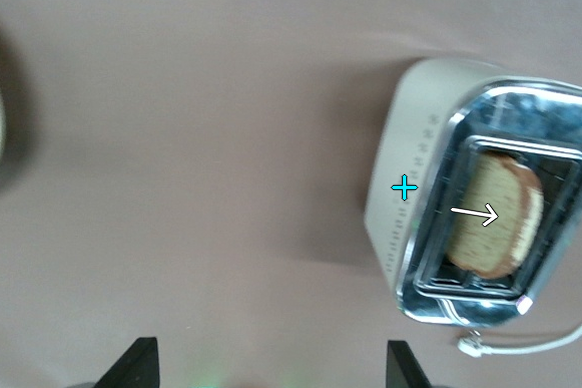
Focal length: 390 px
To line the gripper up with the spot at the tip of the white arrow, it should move 6.8 inches right and 1.3 inches up.
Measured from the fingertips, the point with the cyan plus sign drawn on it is 10.2 inches away.
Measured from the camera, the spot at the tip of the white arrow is 12.6 inches away.
